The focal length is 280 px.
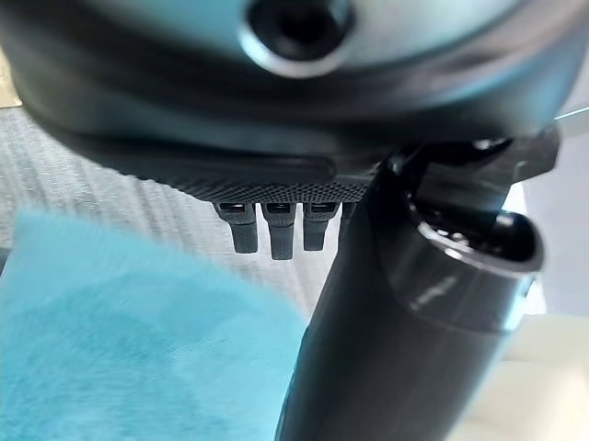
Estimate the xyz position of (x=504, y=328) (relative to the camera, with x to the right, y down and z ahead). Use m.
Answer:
(0.042, 0.021, 0.060)

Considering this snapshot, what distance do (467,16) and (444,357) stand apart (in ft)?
0.208

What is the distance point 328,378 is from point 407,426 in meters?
0.023

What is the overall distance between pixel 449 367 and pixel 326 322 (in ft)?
0.103

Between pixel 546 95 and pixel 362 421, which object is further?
pixel 362 421

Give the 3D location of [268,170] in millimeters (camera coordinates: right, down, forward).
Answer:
(-9, -14, 63)

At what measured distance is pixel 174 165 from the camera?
0.205 ft

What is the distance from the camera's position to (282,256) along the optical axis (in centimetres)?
17.4

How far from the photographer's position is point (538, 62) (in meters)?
0.043

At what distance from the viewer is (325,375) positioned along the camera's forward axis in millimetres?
78

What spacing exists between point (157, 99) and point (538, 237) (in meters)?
0.084

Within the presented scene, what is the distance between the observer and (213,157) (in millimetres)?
62

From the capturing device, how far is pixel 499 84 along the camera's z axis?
4.6 cm

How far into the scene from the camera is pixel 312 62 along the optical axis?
0.046 metres

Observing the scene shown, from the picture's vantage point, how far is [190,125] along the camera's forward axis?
5.5 cm

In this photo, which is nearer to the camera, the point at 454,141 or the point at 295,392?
the point at 454,141

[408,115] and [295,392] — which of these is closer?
[408,115]

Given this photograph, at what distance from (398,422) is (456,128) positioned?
2.81 inches

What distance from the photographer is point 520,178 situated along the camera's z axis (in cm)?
6.2

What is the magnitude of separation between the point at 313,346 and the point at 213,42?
7.6 centimetres

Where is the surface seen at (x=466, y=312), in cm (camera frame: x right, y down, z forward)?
(3.3, 1.7, 5.8)
